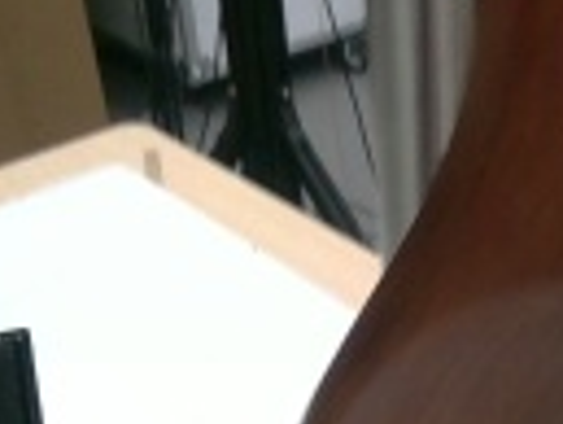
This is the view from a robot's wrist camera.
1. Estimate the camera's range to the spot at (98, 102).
89.7 inches
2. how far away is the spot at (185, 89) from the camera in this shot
93.0 inches
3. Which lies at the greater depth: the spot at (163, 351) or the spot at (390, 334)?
the spot at (163, 351)
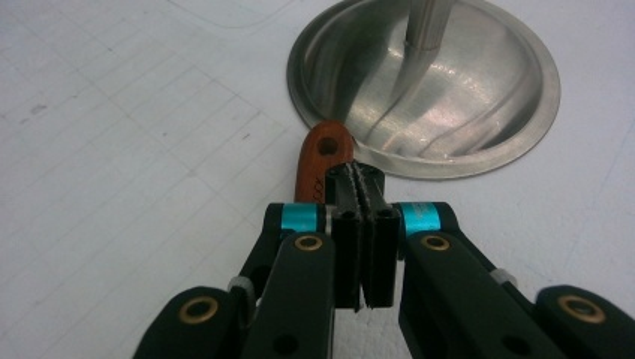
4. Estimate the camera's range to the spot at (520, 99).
6.5 inches
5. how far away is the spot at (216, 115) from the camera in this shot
7.0 inches
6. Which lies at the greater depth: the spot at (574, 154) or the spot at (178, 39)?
the spot at (178, 39)
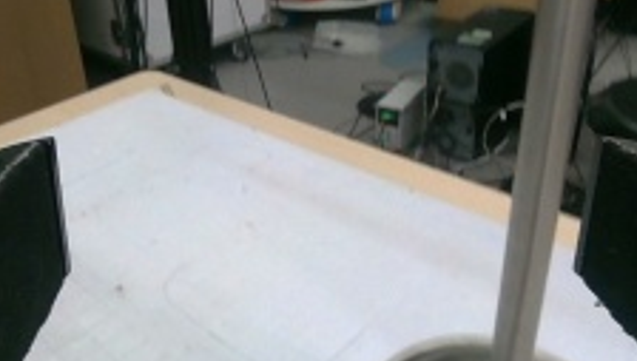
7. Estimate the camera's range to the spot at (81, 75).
83.6 inches
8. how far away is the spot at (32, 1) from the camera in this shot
74.7 inches
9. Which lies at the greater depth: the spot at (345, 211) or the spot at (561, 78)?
the spot at (345, 211)
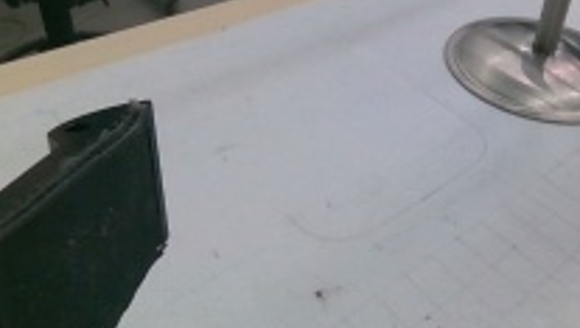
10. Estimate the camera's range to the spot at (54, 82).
17.4 inches
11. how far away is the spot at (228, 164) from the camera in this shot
14.8 inches
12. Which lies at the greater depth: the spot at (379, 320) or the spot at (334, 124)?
the spot at (334, 124)
